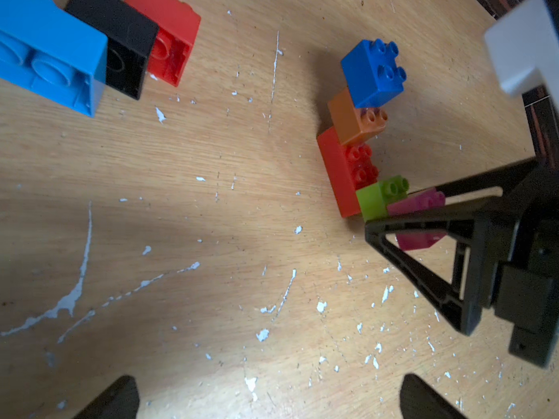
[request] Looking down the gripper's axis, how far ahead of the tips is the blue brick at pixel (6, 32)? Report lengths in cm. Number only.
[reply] 5.2
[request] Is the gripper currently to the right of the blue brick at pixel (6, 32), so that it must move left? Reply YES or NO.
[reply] YES
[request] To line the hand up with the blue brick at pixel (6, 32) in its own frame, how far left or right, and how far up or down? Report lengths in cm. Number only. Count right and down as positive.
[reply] -9.0, -10.5
